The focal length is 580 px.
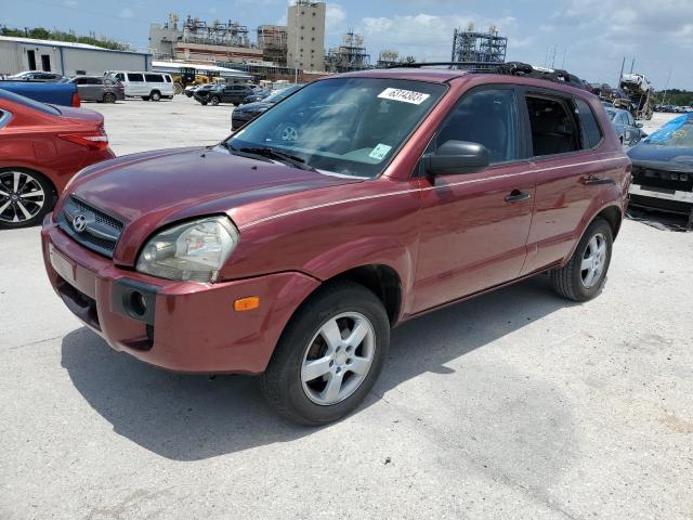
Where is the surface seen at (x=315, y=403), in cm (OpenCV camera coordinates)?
(-15, 72, 291)

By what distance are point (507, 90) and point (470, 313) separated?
5.73 ft

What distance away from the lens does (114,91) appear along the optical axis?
3350 centimetres

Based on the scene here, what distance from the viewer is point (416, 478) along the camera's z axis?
2.65 meters

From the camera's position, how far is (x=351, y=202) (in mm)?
2832

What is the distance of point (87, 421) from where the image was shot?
2.92 metres

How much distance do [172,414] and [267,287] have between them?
1030mm

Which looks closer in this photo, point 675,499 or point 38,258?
point 675,499

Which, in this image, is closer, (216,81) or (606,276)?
(606,276)

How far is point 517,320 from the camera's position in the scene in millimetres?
4613

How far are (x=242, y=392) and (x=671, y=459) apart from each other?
227 centimetres

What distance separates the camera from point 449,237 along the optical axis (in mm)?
3373

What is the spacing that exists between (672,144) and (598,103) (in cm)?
512

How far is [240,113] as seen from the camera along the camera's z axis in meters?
19.0

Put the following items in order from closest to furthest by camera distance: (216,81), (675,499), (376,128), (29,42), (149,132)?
(675,499)
(376,128)
(149,132)
(29,42)
(216,81)

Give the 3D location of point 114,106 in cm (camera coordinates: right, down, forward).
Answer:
(-1223, -807, 3064)

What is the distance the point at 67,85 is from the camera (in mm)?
9773

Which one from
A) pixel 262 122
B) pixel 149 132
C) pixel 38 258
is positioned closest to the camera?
pixel 262 122

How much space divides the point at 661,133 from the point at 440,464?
29.7 ft

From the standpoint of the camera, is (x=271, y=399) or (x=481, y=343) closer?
(x=271, y=399)

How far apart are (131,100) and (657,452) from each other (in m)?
41.0

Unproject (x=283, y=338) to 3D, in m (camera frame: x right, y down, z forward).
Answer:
(-0.29, 0.36, 2.68)

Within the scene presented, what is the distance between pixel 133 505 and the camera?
7.83 ft
